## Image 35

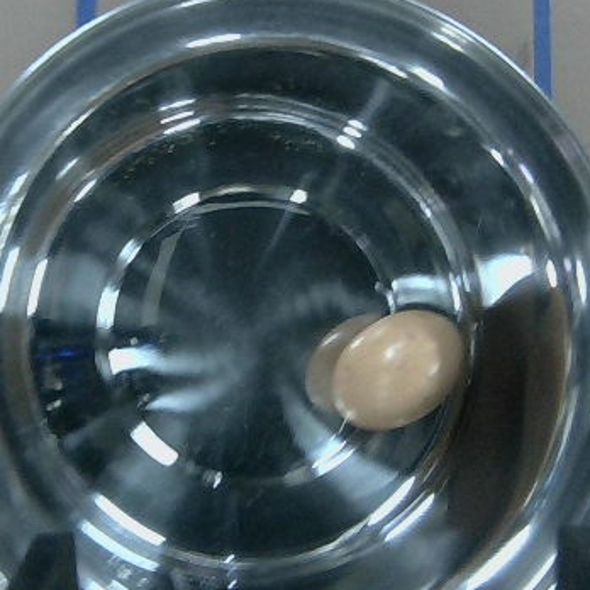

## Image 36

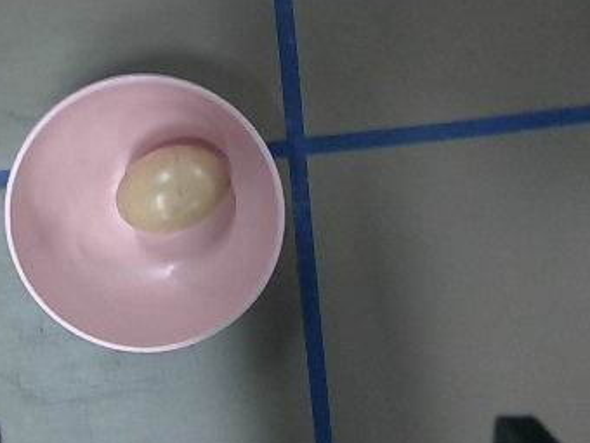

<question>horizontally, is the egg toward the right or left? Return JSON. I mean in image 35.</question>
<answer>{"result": "right"}</answer>
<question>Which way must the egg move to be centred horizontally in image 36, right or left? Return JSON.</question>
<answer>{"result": "right"}</answer>
